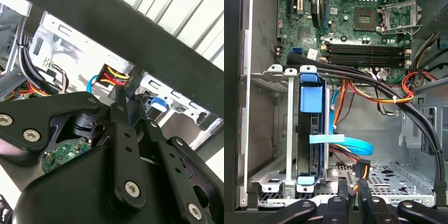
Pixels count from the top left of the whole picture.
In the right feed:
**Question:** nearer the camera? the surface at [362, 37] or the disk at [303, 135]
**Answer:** The disk at [303, 135], it seems.

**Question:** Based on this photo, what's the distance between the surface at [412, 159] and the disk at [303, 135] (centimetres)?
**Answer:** Roughly 22.1 cm.

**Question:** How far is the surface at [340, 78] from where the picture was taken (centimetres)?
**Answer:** 26.7 cm from the camera.

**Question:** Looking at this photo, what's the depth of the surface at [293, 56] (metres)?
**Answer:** It's about 0.269 m away.

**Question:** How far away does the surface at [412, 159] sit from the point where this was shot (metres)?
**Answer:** It's 0.322 m away.

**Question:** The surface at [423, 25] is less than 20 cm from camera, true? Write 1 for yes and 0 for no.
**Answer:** 0

